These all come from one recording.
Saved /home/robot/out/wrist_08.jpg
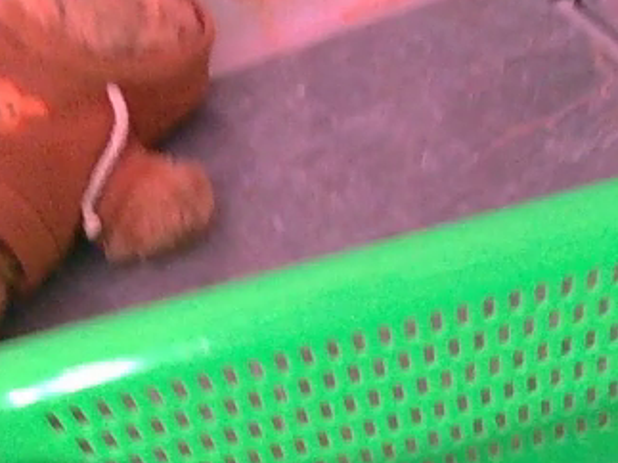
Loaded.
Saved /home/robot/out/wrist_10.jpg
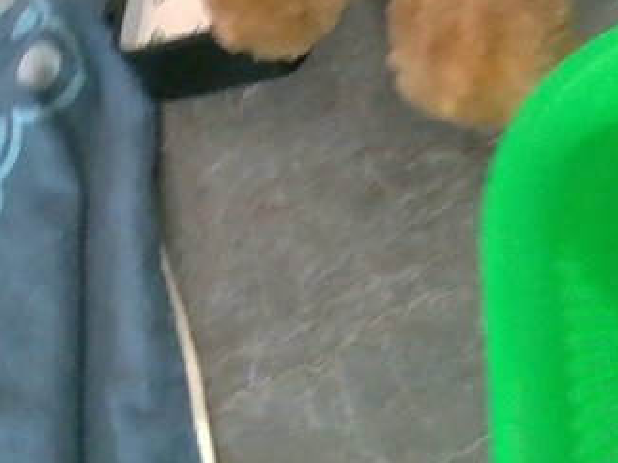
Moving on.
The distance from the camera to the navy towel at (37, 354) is 35.8 centimeters.
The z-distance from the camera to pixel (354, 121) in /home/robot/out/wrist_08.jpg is 39.9 centimeters.
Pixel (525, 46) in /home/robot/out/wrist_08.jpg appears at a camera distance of 41.5 centimeters.
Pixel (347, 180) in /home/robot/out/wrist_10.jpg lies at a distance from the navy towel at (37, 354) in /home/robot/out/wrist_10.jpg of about 17.0 centimeters.
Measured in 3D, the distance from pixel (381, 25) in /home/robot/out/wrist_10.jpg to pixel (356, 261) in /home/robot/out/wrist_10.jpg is 12.7 centimeters.
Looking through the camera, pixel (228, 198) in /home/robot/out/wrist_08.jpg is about 37.7 centimeters away.
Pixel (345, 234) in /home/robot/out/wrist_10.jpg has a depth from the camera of 33.6 centimeters.
